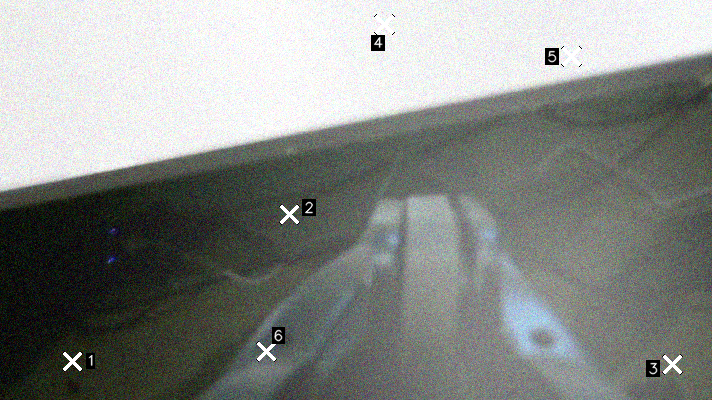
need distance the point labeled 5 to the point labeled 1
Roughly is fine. ~92 cm
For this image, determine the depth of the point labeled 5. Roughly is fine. Roughly 19 cm from the viewpoint.
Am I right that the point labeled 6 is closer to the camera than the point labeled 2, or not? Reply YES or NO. YES
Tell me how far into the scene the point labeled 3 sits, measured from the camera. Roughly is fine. 66 cm.
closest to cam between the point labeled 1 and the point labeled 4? The point labeled 4.
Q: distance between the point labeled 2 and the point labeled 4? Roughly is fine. That's roughly 78 cm.
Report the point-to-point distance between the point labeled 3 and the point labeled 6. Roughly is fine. Just about 70 cm.
